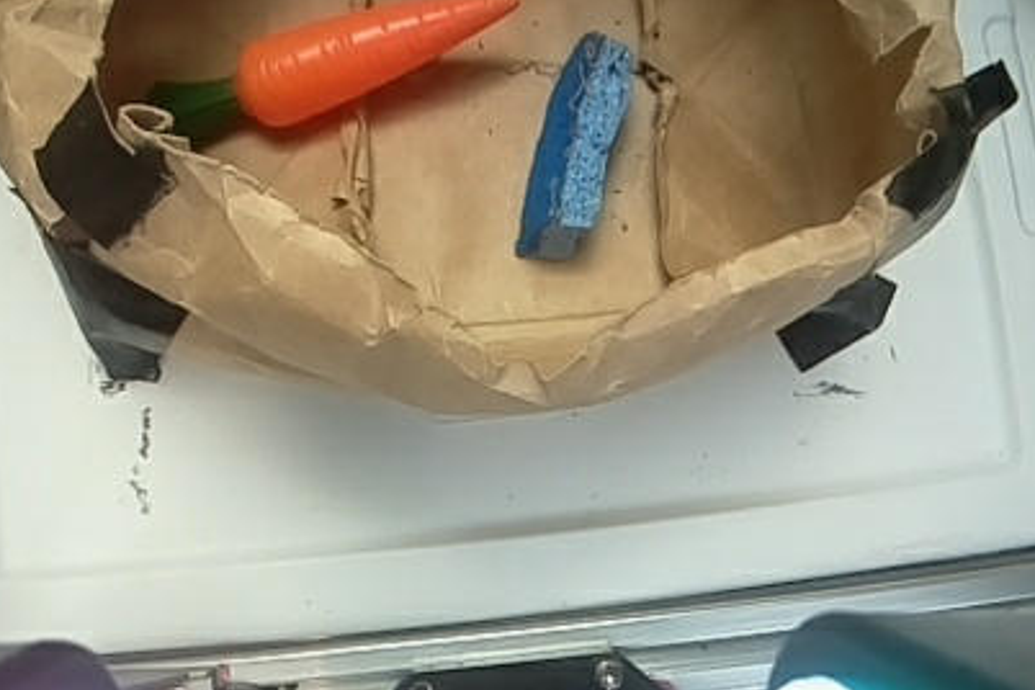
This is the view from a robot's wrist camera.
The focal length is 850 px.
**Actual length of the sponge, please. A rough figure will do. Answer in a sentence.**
It comes to about 3 in.

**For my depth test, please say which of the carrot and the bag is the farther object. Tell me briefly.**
The carrot, by depth.

